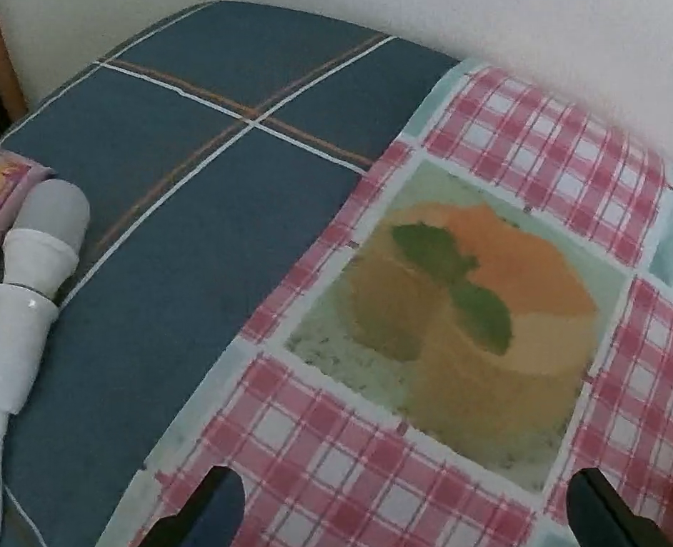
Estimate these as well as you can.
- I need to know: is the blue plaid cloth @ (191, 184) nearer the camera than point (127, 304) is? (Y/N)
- N
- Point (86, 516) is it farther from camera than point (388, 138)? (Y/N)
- N
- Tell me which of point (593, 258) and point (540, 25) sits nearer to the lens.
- point (593, 258)
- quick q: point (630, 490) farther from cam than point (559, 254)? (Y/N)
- N
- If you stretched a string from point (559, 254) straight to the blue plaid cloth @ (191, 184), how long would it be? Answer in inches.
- 7.2 in
